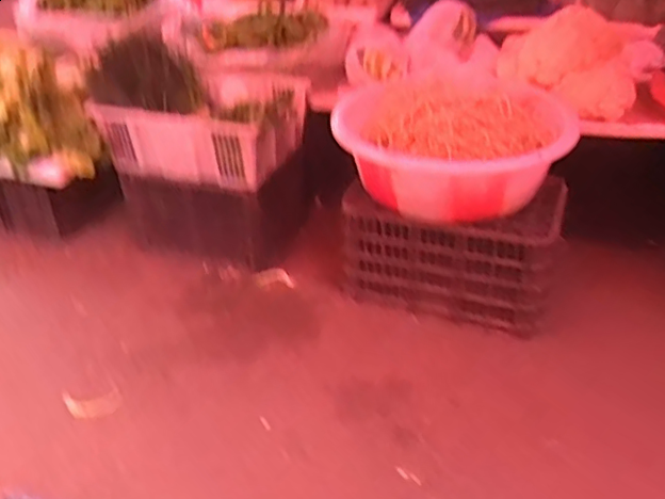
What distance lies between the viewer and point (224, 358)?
1418mm

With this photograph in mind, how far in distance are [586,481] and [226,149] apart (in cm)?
102.4

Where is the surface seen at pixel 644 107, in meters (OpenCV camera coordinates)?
(0.745, -0.340, 1.534)

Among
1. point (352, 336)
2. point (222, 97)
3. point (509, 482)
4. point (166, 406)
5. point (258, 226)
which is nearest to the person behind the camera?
point (509, 482)

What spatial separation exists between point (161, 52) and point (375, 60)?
0.559 m

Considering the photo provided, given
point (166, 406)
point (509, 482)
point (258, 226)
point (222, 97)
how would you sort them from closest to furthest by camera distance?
1. point (509, 482)
2. point (166, 406)
3. point (258, 226)
4. point (222, 97)

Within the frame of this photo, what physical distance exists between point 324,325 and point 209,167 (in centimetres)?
47.4

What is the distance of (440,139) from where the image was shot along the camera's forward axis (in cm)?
138.1

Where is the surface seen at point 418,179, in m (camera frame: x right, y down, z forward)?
(0.172, -0.140, 1.290)

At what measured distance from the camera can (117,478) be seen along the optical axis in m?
1.164

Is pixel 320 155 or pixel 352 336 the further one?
pixel 320 155

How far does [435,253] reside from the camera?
4.644ft

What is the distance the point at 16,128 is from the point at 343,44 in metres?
0.894

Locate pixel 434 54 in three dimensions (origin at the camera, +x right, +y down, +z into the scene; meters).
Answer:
(0.266, -0.507, 1.675)

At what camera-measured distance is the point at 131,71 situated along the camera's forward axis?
1620 millimetres

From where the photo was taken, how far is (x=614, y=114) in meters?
1.548

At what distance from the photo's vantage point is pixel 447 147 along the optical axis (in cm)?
136.0

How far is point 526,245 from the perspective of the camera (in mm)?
1317

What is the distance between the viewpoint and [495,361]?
137.7 centimetres

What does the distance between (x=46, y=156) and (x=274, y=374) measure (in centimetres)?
77.2

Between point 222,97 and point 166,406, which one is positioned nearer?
point 166,406

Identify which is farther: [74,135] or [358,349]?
[74,135]

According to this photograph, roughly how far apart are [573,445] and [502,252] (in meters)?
0.404
